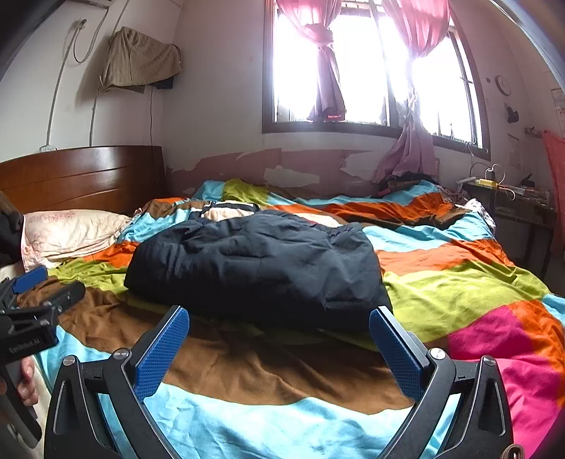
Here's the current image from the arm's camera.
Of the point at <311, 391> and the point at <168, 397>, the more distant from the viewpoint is the point at <311, 391>.
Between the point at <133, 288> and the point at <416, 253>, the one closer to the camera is the point at <133, 288>.
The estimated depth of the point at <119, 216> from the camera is 0.81 m.
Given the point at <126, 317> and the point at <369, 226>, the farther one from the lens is the point at <369, 226>.
